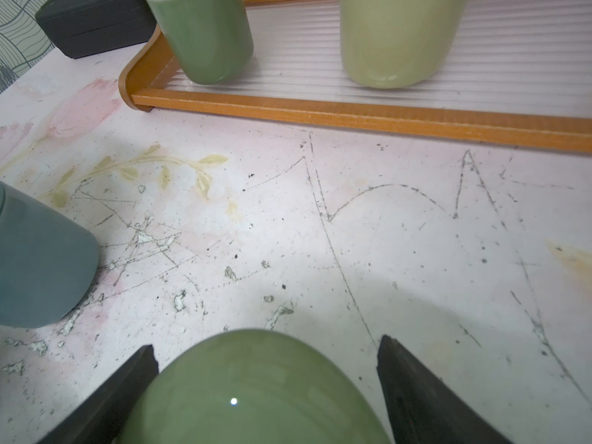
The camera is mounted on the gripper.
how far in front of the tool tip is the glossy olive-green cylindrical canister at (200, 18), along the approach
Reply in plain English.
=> The along-axis distance from the fingertips to the glossy olive-green cylindrical canister at (200, 18) works out to 17.5cm.
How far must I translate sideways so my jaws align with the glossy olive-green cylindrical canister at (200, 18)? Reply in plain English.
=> For the fingers to line up with the glossy olive-green cylindrical canister at (200, 18), the hand should shift 5.3cm left.
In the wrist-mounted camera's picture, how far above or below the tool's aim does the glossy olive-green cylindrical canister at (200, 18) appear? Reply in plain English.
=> In the end effector frame, the vertical misalignment between the approach axis and the glossy olive-green cylindrical canister at (200, 18) is 12.5cm up.
